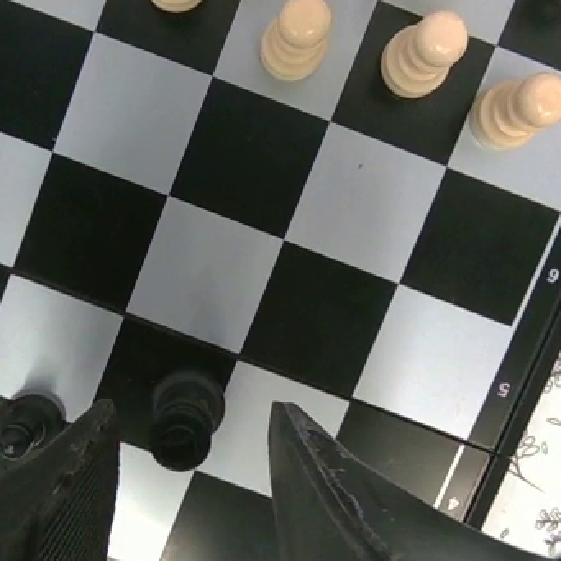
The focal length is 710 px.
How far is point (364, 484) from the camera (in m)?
0.096
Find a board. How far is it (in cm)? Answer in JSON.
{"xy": [218, 220], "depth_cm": 18.2}
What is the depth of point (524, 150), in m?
0.178
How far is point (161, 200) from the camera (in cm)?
18.2
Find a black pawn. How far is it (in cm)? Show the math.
Position in the image: (189, 397)
Endpoints: (152, 418), (219, 424)
Apparent size = sqrt((219 - 152)^2 + (424 - 418)^2) = 67 px
Real size: about 1.6 cm
Distance = focal length * real size / apparent size = 710 * 1.6 / 67 = 17.0 cm
